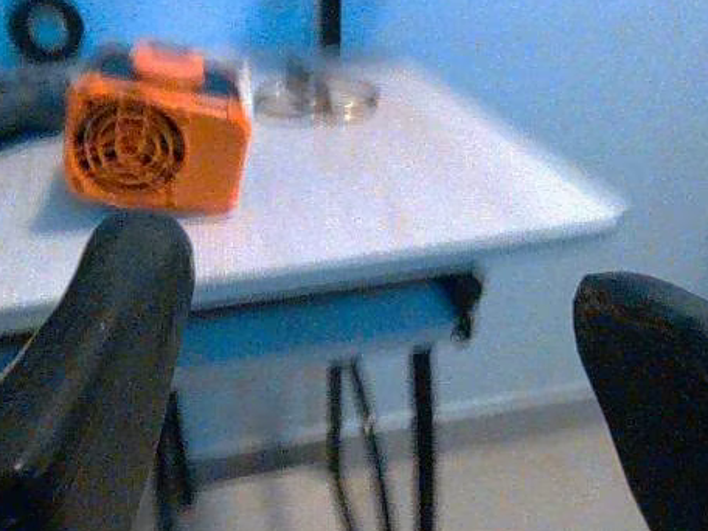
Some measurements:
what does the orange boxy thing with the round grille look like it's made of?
It looks like mostly plastic.
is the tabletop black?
No, it's whitish.
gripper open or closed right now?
Open
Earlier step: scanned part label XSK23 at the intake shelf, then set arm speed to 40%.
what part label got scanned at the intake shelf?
XSK23
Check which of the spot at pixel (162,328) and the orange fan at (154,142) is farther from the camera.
the orange fan at (154,142)
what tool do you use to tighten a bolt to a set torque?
A torque wrench
